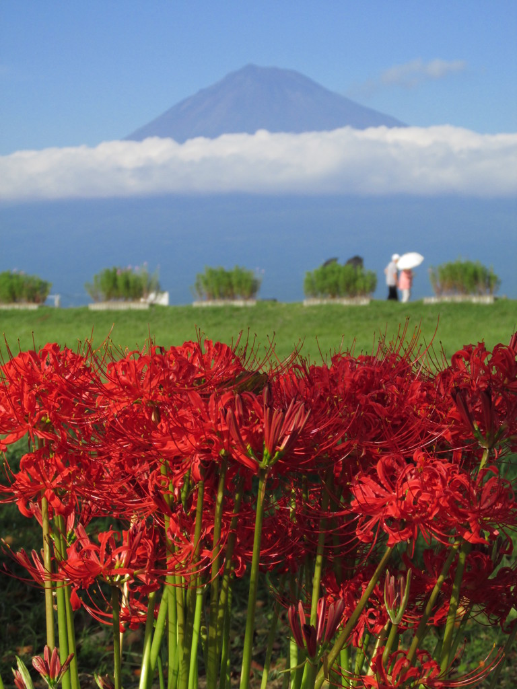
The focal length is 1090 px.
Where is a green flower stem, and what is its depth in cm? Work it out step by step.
Pixel: (229, 571)
Endpoints: (221, 677), (241, 476)
Apparent size = sqrt((241 - 221)^2 + (677 - 476)^2) = 202 px
True size ≈ 30.3 cm
Depth = focal length * true size / apparent size = 1090 * 30.3 / 202 = 163.5 cm
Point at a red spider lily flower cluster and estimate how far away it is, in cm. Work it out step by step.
Pixel: (321, 627)
Endpoints: (295, 641), (344, 602)
Apparent size = sqrt((344 - 295)^2 + (641 - 602)^2) = 63 px
True size ≈ 9.0 cm
Depth = focal length * true size / apparent size = 1090 * 9.0 / 63 = 155.7 cm
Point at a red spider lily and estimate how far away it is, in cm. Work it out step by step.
Pixel: (112, 557)
Endpoints: (59, 564), (155, 552)
Apparent size = sqrt((155 - 59)^2 + (564 - 552)^2) = 97 px
True size ≈ 14.4 cm
Depth = focal length * true size / apparent size = 1090 * 14.4 / 97 = 161.8 cm
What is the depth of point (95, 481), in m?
1.654
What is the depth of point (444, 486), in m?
1.575
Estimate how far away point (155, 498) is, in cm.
162.2
